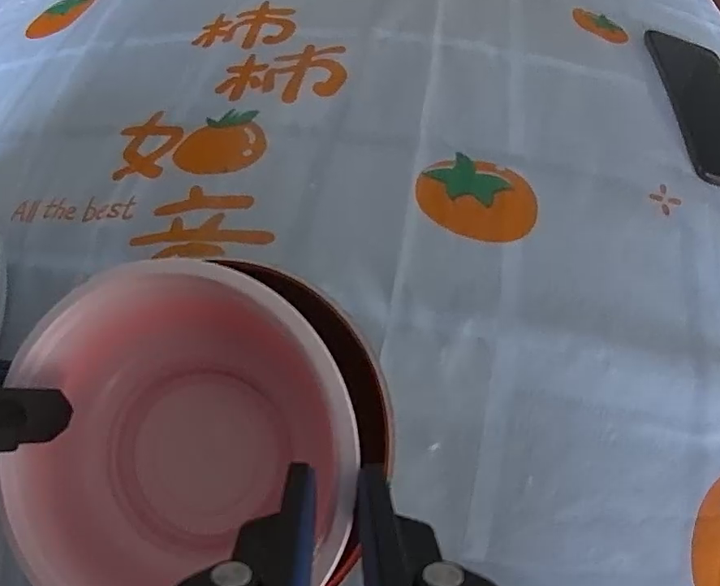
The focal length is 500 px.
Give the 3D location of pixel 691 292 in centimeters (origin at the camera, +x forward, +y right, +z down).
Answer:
(22.0, 17.4, -0.6)

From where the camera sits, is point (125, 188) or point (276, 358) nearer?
point (276, 358)

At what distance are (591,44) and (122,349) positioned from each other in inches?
14.45

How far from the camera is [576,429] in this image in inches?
7.64

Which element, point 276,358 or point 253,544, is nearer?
point 253,544

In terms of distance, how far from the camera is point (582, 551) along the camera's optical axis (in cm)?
17.1

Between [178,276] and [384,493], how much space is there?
0.275 feet

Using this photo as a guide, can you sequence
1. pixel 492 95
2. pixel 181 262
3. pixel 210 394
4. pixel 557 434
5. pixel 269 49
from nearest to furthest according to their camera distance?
pixel 181 262 → pixel 210 394 → pixel 557 434 → pixel 492 95 → pixel 269 49

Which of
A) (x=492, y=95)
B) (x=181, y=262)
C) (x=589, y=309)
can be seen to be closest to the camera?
(x=181, y=262)

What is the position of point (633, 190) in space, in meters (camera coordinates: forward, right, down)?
(0.250, 0.156, -0.062)

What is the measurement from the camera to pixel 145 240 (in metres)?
0.248

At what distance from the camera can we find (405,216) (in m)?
0.245

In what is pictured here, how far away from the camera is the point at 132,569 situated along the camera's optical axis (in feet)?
0.438

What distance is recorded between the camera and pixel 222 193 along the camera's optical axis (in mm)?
259

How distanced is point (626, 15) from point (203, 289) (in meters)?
0.422

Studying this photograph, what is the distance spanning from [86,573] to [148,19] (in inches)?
16.48

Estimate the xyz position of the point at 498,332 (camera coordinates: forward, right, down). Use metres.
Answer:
(0.215, 0.062, 0.017)

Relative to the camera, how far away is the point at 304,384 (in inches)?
5.42

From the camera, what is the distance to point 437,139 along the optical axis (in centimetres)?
26.8

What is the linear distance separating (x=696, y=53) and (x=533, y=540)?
392 mm

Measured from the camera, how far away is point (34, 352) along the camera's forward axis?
0.131m

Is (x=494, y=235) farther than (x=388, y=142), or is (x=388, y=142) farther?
(x=388, y=142)

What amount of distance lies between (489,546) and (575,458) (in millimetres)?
52
